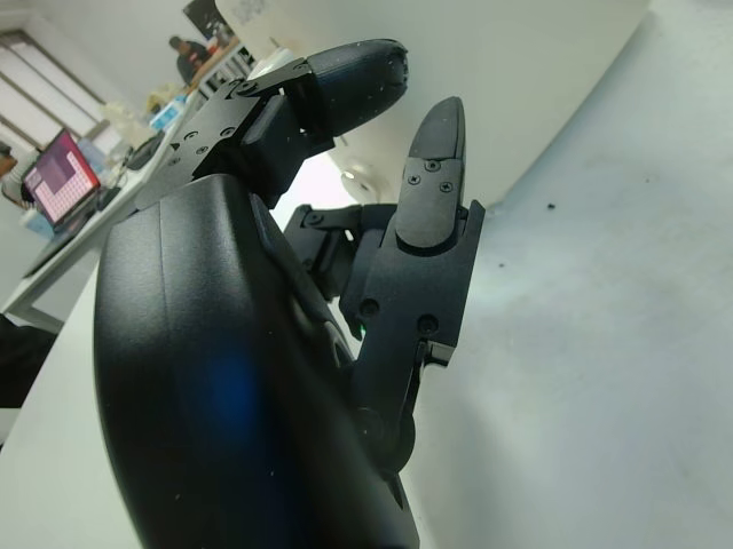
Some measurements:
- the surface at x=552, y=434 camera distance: 0.10 m
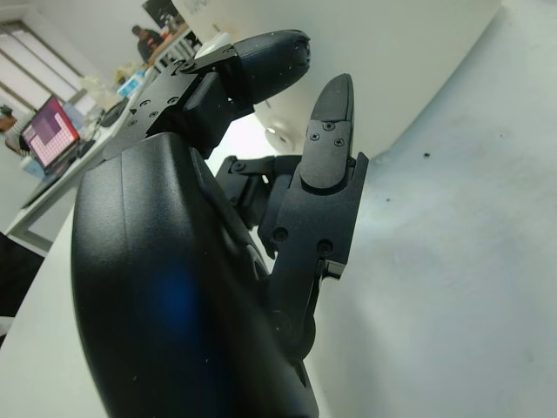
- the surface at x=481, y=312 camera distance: 0.10 m
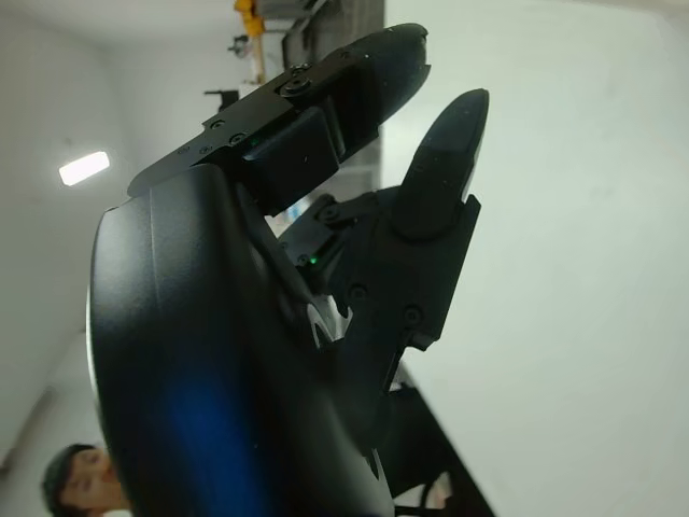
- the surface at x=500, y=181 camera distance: 0.34 m
